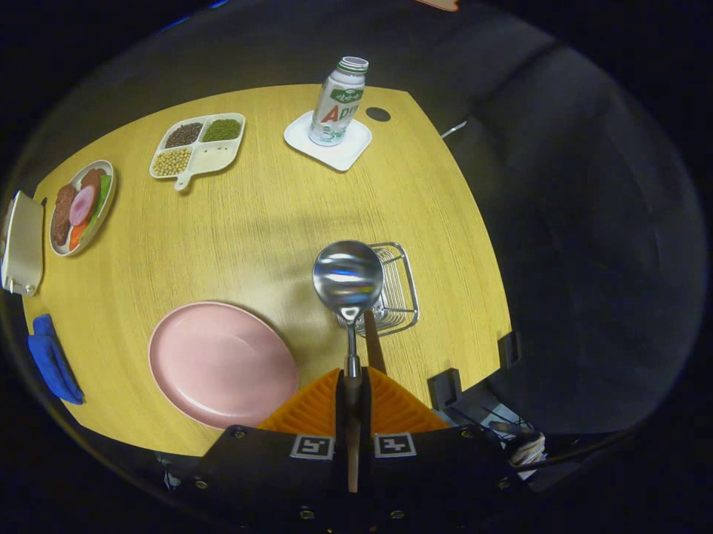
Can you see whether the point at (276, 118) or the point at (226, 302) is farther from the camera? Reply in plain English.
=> Looks like the point at (276, 118).
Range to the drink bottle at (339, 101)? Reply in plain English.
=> Approximately 0.264 m.
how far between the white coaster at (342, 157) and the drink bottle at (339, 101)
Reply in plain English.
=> I get 0.124 m.
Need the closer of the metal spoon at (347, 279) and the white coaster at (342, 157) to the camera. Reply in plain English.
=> It looks like the metal spoon is nearer.
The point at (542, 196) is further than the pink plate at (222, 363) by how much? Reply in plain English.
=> That's about 0.294 m.
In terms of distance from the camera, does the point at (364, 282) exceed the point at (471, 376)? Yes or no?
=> No.
